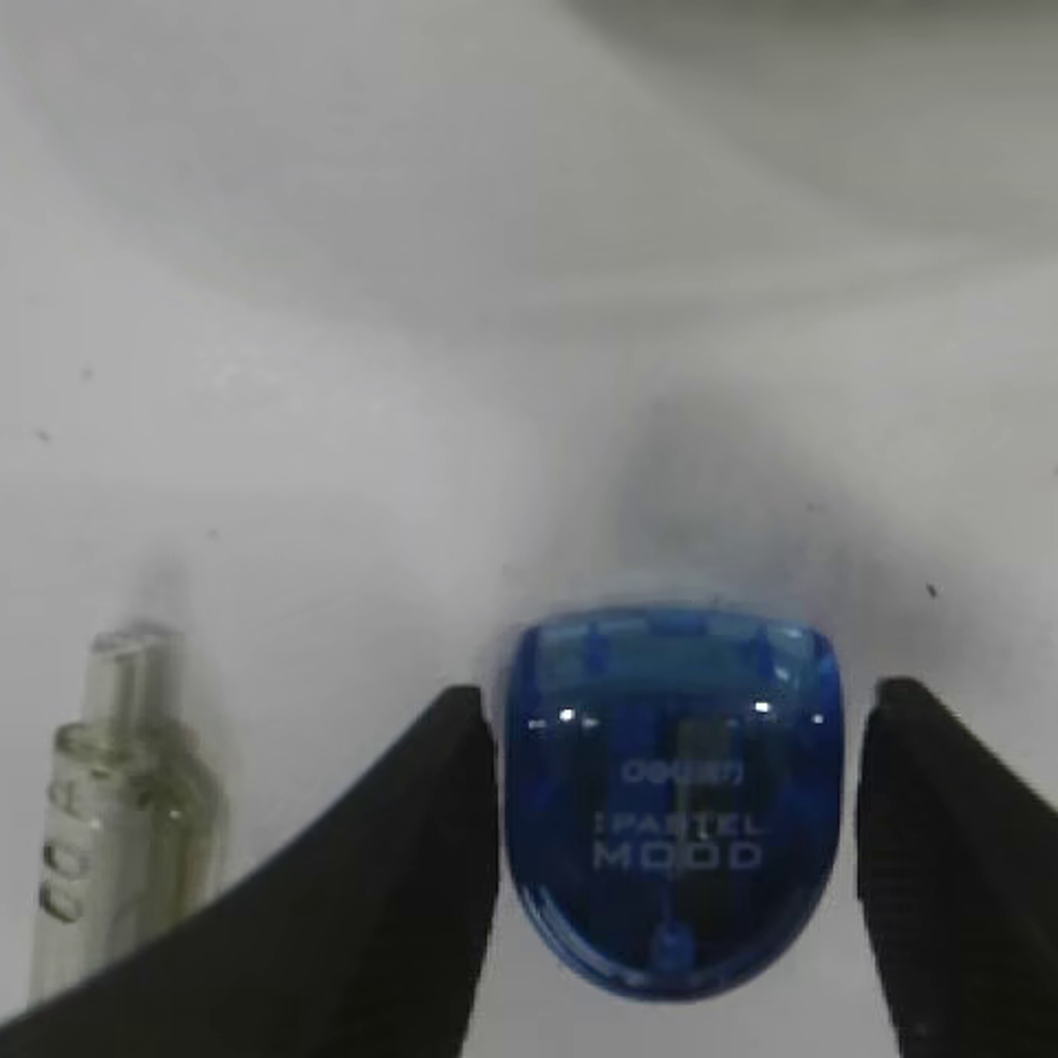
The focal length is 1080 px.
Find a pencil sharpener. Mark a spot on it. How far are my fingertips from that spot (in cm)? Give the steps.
Where the fingertips would meet: at (672, 714), depth: about 12.1 cm
Pencil sharpener: at (668, 790), depth: about 11.4 cm
Forward = object depth - fingertip depth = 11.4 - 12.1 = -0.7 cm
Right of the fingertips: about 0.0 cm
Down from the fingertips: about 0.7 cm
Total distance = sqrt(forward^2 + right^2 + down^2) = sqrt((-0.7)^2 + 0.0^2 + 0.7^2) = 1.0 cm
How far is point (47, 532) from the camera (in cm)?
12.6
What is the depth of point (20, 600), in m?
0.13
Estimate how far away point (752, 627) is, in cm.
12.2
